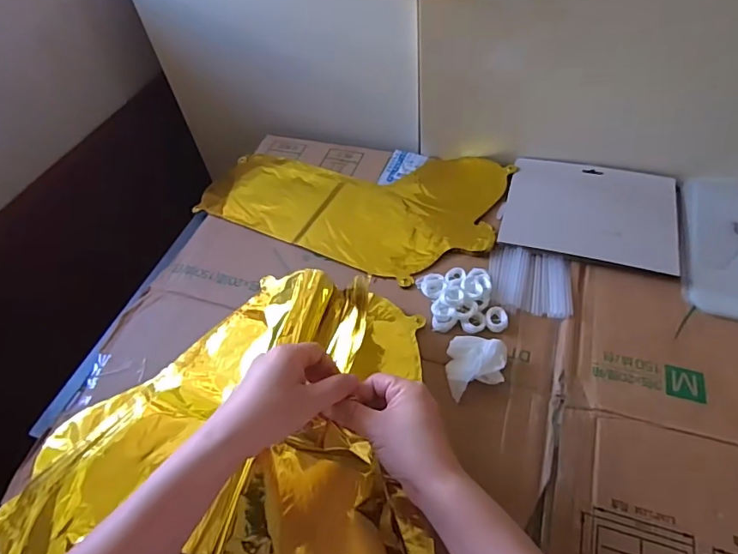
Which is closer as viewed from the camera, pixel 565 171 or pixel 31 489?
pixel 31 489

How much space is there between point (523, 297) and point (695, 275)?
0.626ft

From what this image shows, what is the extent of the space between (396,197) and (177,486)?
44.8 cm

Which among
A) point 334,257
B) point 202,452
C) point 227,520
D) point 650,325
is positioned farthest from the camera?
point 334,257

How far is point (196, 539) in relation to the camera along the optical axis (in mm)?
400

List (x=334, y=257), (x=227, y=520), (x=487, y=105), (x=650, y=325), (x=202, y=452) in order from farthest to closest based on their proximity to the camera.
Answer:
(x=487, y=105) → (x=334, y=257) → (x=650, y=325) → (x=227, y=520) → (x=202, y=452)

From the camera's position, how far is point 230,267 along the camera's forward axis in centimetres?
60.5

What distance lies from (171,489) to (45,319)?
0.832 meters

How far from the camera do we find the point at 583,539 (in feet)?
1.317

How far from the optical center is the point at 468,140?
27.64 inches

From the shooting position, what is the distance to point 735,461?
0.427 metres

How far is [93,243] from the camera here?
1.004m

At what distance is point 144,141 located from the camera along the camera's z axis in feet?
3.321

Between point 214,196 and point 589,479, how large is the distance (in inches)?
23.02

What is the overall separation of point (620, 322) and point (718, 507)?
0.589ft

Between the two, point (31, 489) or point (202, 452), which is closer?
point (202, 452)

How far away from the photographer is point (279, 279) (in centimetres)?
56.5

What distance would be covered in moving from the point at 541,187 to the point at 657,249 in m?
0.155

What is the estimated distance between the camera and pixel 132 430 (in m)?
0.480

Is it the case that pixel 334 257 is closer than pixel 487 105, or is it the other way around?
pixel 334 257

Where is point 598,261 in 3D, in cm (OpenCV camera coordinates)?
(26.4, -1.9, 56.6)

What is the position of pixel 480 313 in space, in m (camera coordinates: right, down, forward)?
(0.119, 0.039, 0.523)

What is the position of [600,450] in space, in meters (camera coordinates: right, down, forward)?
(0.205, 0.154, 0.439)
